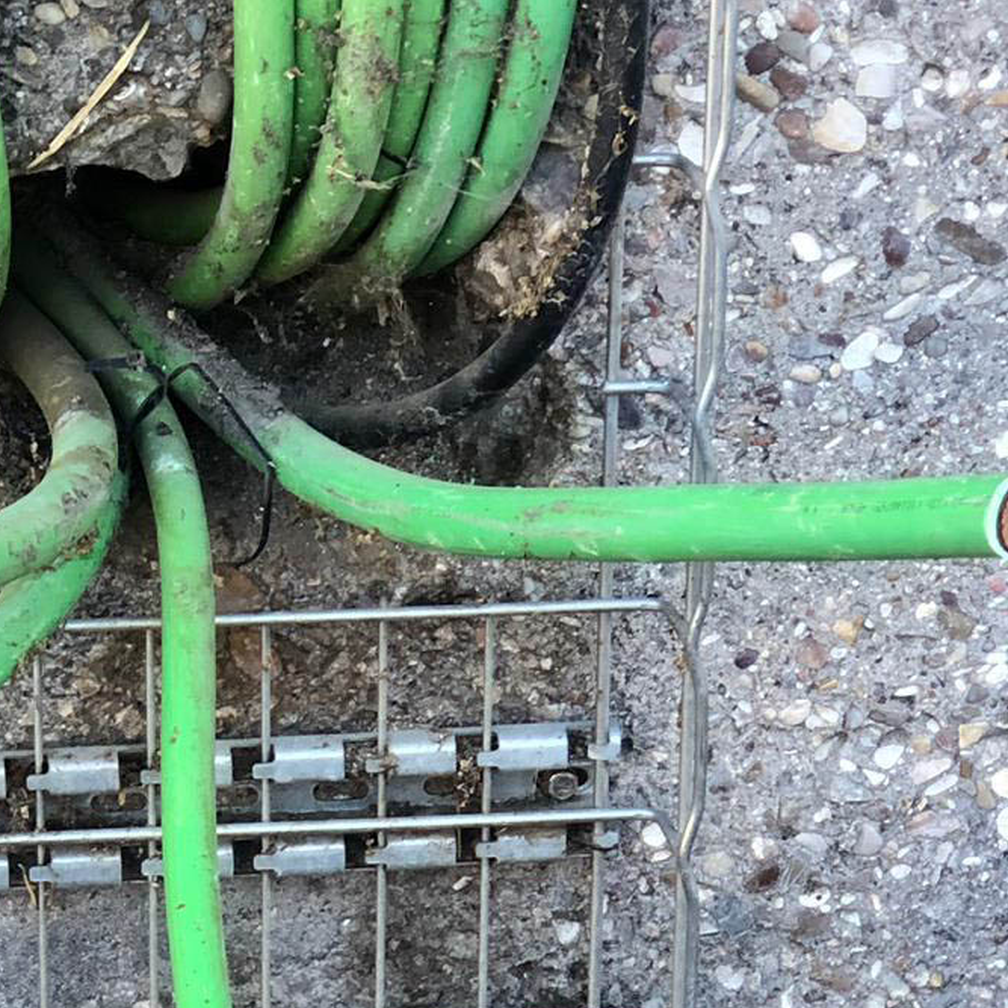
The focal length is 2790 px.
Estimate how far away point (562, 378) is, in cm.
122.9
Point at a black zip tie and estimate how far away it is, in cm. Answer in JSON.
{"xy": [227, 404], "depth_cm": 116.9}
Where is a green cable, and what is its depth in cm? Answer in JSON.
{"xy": [576, 511], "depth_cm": 97.8}
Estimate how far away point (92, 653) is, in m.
1.245
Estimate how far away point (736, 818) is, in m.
1.266
